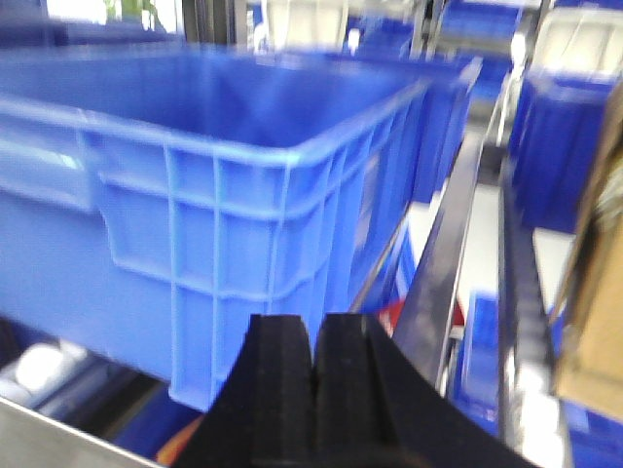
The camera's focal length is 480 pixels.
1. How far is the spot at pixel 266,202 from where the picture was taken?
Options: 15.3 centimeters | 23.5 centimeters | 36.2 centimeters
23.5 centimeters
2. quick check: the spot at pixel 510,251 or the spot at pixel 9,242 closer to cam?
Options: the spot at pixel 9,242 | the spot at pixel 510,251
the spot at pixel 9,242
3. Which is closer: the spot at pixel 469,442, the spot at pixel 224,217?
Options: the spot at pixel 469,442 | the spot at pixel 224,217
the spot at pixel 469,442
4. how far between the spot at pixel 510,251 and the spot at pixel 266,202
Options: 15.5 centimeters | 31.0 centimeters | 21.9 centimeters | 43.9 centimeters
43.9 centimeters
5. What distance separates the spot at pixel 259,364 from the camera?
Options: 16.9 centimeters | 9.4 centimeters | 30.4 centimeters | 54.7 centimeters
9.4 centimeters
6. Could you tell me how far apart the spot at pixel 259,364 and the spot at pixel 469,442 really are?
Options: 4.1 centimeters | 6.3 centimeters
4.1 centimeters
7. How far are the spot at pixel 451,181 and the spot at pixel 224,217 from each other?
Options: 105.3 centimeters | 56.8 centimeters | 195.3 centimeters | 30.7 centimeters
56.8 centimeters
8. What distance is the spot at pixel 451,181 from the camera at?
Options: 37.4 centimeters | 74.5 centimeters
74.5 centimeters
